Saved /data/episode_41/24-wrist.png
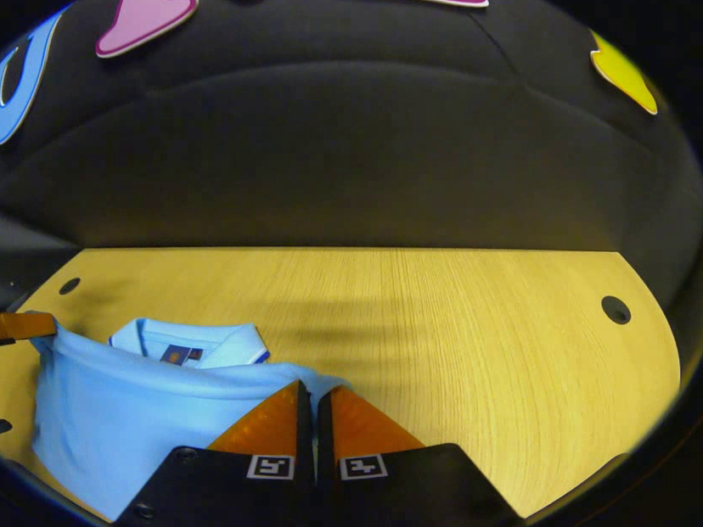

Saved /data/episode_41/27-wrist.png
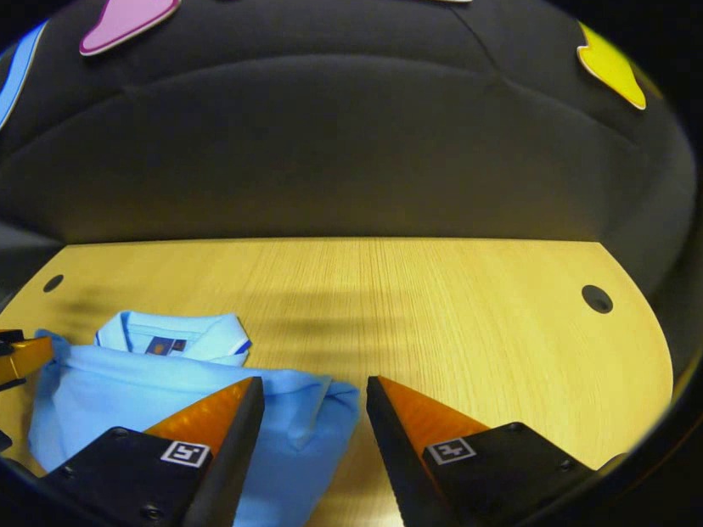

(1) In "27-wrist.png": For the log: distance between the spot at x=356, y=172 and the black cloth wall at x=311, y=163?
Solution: 4.4 centimetres
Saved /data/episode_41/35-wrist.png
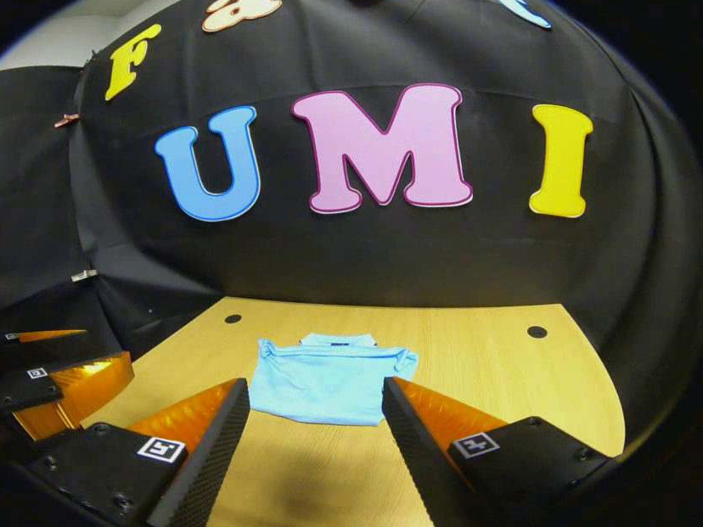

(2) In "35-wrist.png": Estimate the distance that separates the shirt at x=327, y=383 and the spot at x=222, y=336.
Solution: 33.7 centimetres
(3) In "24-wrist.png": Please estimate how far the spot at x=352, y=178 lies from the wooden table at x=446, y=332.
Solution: 17.4 centimetres
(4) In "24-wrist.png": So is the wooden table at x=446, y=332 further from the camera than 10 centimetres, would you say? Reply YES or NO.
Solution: YES
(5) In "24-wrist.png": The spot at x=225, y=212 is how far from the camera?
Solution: 27.7 centimetres
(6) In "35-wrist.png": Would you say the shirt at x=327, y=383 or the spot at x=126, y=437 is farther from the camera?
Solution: the shirt at x=327, y=383
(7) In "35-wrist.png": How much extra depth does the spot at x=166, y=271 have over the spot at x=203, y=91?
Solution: 27.7 centimetres
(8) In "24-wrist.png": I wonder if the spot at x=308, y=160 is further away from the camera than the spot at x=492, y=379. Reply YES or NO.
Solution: YES
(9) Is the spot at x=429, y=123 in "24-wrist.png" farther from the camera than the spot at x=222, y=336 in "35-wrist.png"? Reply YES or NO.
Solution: NO
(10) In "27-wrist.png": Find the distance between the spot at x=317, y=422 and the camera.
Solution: 14.7 centimetres
